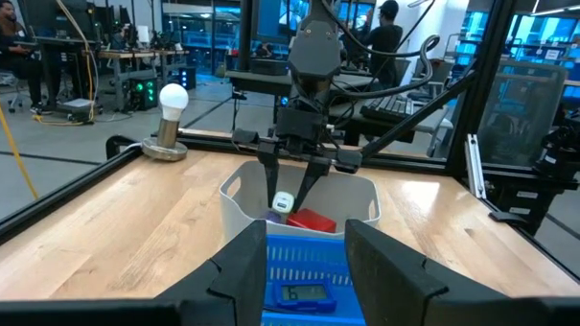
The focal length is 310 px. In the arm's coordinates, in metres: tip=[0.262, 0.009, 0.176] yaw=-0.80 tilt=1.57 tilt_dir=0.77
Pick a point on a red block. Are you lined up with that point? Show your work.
Red block: at (306, 220)
Where the gripper would land if lowered straight down: below the picture
Error right in the picture ≈ 0.044 m
Error up in the picture ≈ 0.288 m
Picture right, in the arm's axes = (cos(yaw), sin(yaw)) = (cos(-0.80), sin(-0.80)) = (0.697, -0.717)
Picture up, in the arm's axes = (-sin(yaw), cos(yaw)) = (0.717, 0.697)
Move = error right × picture right + error up × picture up = 0.044 × (0.697, -0.717) + 0.288 × (0.717, 0.697) = (0.237, 0.169) m
Target = tip + move = (0.262, 0.009) + (0.237, 0.169) = (0.499, 0.178) m
Length of the move = √(0.237² + 0.169²) = 0.291 m
Lined up (within 0.02 m)? 0.291 ≥ 0.02, so no
